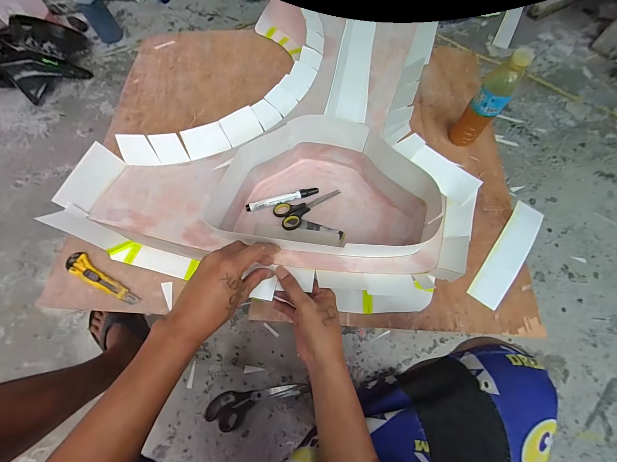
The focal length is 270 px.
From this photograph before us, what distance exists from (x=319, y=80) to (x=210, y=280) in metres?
0.454

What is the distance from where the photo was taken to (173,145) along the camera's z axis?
0.455 metres

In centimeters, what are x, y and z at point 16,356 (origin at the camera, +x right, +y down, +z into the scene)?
(-75.5, 32.5, 69.8)

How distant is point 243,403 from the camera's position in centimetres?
64.8

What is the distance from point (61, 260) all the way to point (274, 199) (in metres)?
0.438

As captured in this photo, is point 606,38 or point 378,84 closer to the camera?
point 378,84

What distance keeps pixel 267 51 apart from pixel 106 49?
840 mm

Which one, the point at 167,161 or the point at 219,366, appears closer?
the point at 167,161

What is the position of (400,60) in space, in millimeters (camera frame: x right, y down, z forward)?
(195, -361, 571)

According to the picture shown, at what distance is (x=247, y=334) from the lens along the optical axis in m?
0.721

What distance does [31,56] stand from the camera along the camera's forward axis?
37.34 inches

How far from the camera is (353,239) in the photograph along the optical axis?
506 millimetres

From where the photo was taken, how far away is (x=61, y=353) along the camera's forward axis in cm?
68.6

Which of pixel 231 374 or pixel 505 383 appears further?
pixel 231 374

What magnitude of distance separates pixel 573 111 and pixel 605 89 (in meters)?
0.195

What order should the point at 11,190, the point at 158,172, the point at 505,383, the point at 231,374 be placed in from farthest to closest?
the point at 11,190
the point at 231,374
the point at 158,172
the point at 505,383

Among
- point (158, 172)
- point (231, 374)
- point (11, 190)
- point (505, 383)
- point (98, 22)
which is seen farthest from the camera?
point (98, 22)

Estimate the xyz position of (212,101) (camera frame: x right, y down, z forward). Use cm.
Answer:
(-25.0, -33.6, 70.1)

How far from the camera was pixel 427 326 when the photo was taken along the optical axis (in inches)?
19.81

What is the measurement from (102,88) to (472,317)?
4.684 ft

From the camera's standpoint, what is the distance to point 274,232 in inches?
19.79

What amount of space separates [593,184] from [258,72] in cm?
113.6

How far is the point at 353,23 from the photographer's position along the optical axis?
0.604 meters
